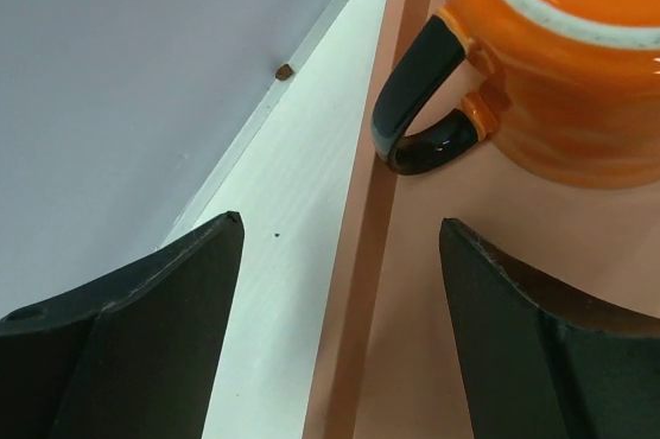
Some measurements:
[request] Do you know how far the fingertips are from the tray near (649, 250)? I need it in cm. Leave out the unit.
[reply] 9.8
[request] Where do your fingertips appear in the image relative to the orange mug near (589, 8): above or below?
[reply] below
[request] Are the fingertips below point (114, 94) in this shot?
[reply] yes
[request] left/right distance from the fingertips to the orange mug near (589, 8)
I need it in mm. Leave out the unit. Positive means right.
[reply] 47
